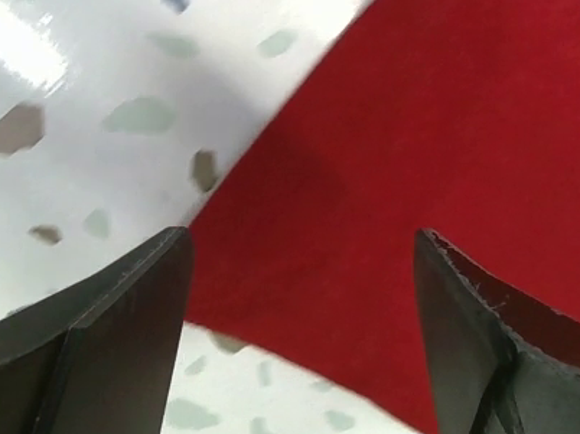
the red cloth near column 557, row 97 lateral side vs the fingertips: right
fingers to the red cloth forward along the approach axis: 67 mm
